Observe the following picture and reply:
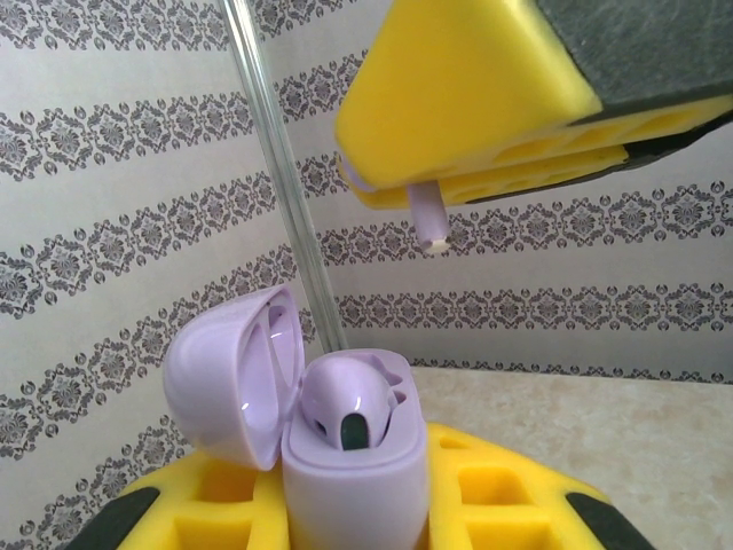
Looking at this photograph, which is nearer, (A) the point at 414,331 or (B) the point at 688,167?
(B) the point at 688,167

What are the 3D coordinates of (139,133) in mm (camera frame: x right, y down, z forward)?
(-294, -195, 599)

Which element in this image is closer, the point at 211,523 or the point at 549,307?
the point at 211,523

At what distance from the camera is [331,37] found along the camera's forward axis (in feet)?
2.248

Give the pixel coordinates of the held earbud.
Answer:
[432,220]

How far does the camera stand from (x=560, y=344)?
700 mm

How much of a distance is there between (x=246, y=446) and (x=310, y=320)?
82.1 centimetres

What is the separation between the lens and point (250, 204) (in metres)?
0.764

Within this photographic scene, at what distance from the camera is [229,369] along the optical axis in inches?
2.69

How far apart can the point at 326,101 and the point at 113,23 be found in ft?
1.017

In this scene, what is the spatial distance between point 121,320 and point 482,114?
60.2 cm

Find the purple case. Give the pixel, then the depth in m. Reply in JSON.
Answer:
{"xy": [355, 488], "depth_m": 0.063}

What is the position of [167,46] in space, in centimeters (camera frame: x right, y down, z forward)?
(-27.5, -33.5, 64.3)

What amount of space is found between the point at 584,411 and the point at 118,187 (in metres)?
0.658

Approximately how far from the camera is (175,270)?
2.096ft

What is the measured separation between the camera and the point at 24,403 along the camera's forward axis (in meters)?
0.474

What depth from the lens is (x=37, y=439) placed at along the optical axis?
0.482 metres

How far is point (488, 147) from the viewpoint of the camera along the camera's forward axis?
0.215 feet
